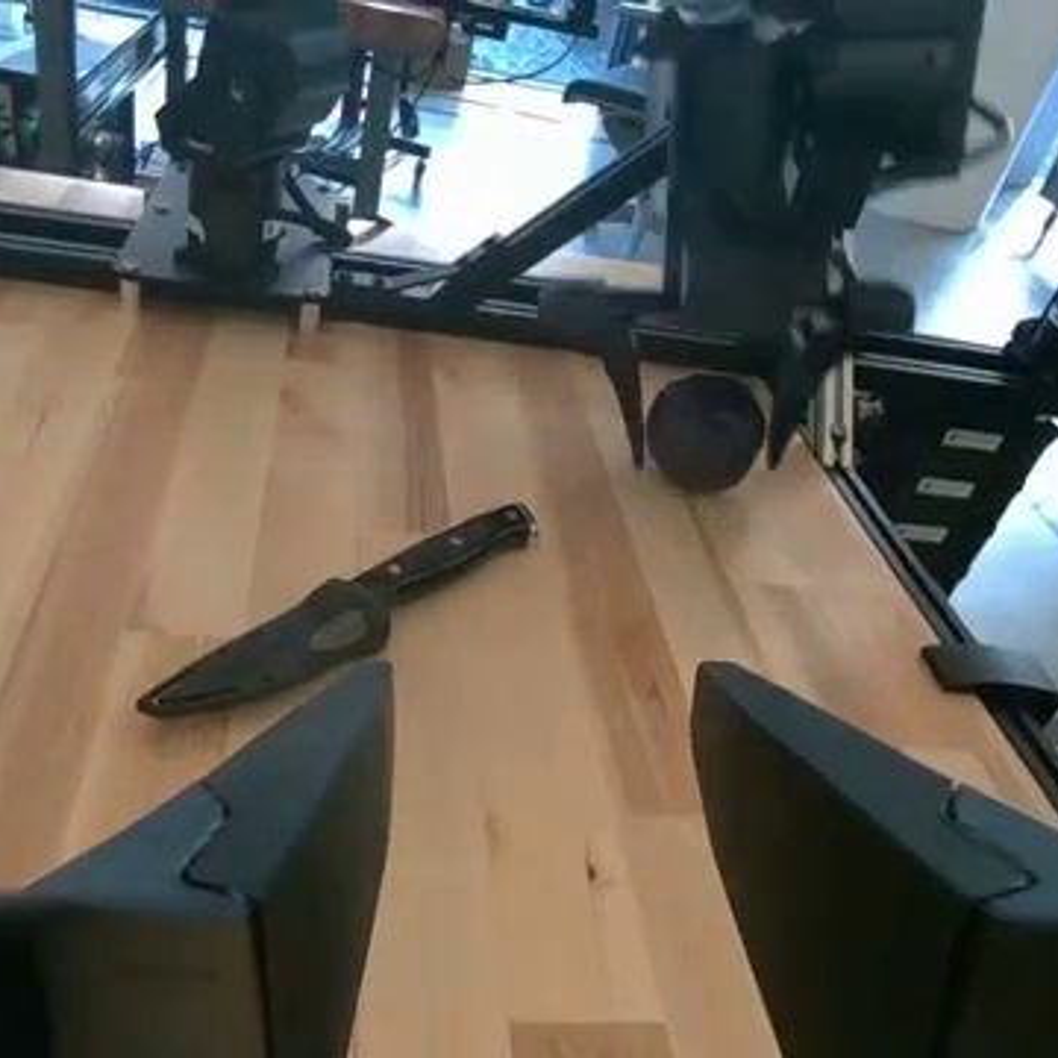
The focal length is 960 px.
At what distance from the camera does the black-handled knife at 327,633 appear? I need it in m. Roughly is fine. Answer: Estimated at 0.37 m.
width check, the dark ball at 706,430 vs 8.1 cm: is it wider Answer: No
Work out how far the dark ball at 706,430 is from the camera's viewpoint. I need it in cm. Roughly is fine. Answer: 51 cm.
